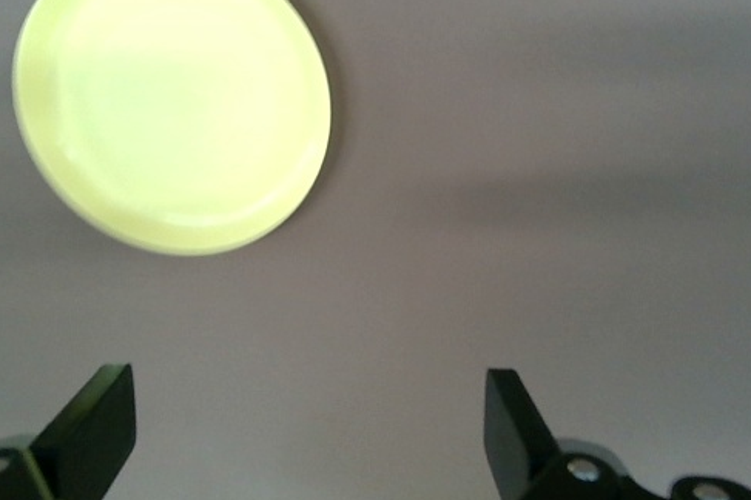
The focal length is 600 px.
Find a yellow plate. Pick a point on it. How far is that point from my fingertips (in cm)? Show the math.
Where the fingertips would meet: at (316, 383), depth: about 16.4 cm
Yellow plate: at (171, 101), depth: about 35.7 cm
Ahead = object depth - fingertip depth = 35.7 - 16.4 = 19.3 cm
Right of the fingertips: about -9.9 cm
Down from the fingertips: about -9.9 cm
Distance = sqrt(ahead^2 + right^2 + down^2) = sqrt(19.3^2 + (-9.9)^2 + (-9.9)^2) = 23.8 cm
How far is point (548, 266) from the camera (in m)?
0.38
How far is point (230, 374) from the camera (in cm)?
42.4
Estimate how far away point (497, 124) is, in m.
0.35
